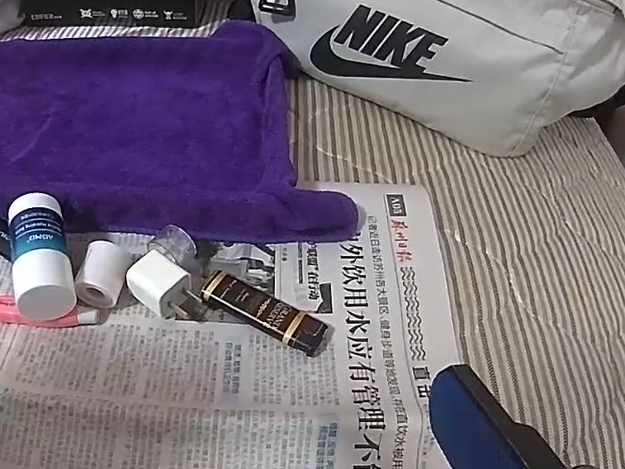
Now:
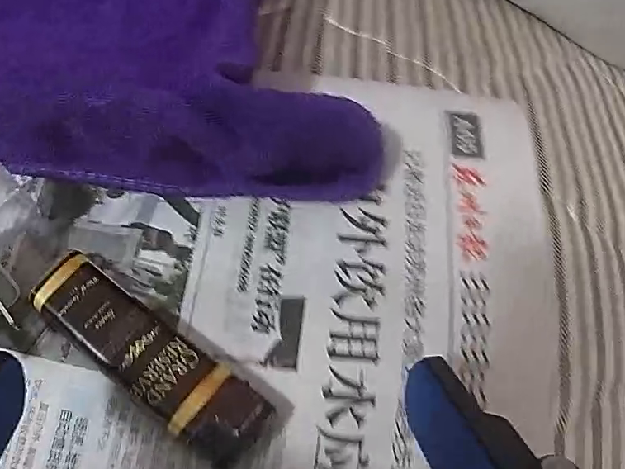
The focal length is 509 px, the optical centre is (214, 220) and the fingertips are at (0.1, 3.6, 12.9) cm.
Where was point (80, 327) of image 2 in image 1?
[232, 302]
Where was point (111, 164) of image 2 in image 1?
[232, 230]
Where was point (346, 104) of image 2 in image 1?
[339, 195]
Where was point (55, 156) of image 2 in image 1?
[198, 227]
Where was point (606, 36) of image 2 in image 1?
[479, 139]
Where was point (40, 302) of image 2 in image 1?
[207, 295]
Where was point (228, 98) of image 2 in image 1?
[291, 195]
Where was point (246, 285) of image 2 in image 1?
[302, 280]
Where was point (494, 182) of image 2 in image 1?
[412, 226]
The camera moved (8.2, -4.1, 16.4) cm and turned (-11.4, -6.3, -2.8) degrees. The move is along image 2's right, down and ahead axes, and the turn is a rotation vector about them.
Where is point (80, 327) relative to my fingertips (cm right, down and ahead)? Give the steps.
Match in image 1: (232, 302)
Lens distortion: small
Corrected for the turn = (232, 302) rotated by (11.4, 6.3, 2.8) degrees = (287, 202)
Disparity in x = 287 - 80 = 207 px
Pixels from centre = 287 - 214 = 73 px
Depth = (focal length * move right - pixels from centre * move ahead) / disparity = (509 * 8.2 - 73 * 16.4) / 207 = (4173.8 - 1197.2) / 207 = 2976.6 / 207 = 14.4 cm
Right of the camera ~ -3.9 cm
Down from the camera ~ 3.1 cm
Offset = (right, down, depth) - fingertips = (-3.9, 3.1, 14.4) - (0.1, 3.6, 12.9) = (-4.0, -0.5, 1.5) cm
Between the fingers? maybe
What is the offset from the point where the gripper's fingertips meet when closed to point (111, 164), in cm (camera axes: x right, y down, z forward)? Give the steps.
Match in image 1: (232, 230)
Lens distortion: small
Corrected for the turn = (232, 230) rotated by (11.4, 6.3, 2.8) degrees = (291, 130)
Disparity in x = 291 - 111 = 180 px
Pixels from centre = 291 - 214 = 77 px
Depth = (focal length * move right - pixels from centre * move ahead) / disparity = (509 * 8.2 - 77 * 16.4) / 180 = (4173.8 - 1262.8) / 180 = 2911 / 180 = 16.2 cm
Right of the camera = (x - centre x) * depth / focal length = (111 - 214) * 16.2 / 509 = -3.3 cm
Down from the camera = (y - centre y) * depth / focal length = (164 - 220) * 16.2 / 509 = -1.8 cm
Offset = (right, down, depth) - fingertips = (-3.3, -1.8, 16.2) - (0.1, 3.6, 12.9) = (-3.4, -5.4, 3.3) cm
Between the fingers? no
